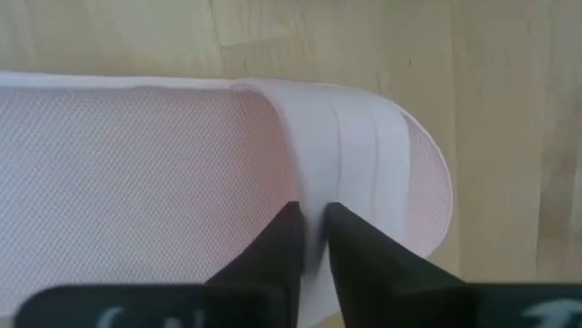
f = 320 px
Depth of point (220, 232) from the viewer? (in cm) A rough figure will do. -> 15 cm
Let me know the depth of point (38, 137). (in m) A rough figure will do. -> 0.12 m
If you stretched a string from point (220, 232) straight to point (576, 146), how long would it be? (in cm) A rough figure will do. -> 32 cm
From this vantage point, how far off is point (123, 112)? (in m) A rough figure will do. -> 0.13 m
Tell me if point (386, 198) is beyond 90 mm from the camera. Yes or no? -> yes
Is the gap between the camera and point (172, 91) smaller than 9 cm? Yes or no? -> no
